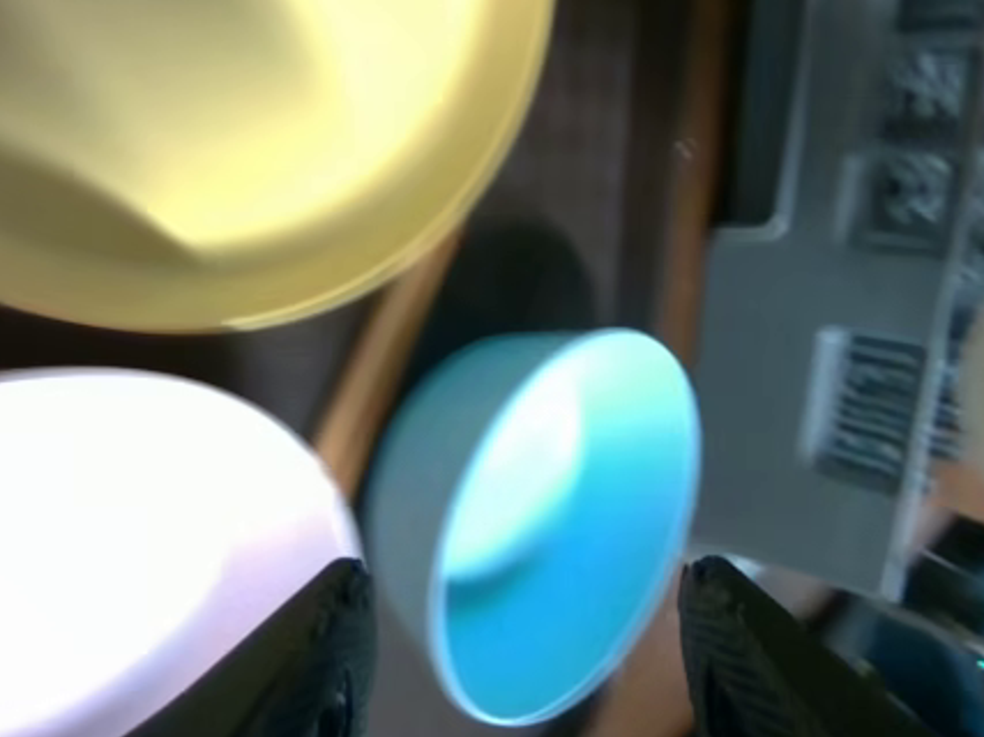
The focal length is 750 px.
The remaining forward travel before the fingers are even with the plate at (150, 123) is 89 millimetres.
The lateral shift required before the jaws line up with the plate at (150, 123) is 77 millimetres left.
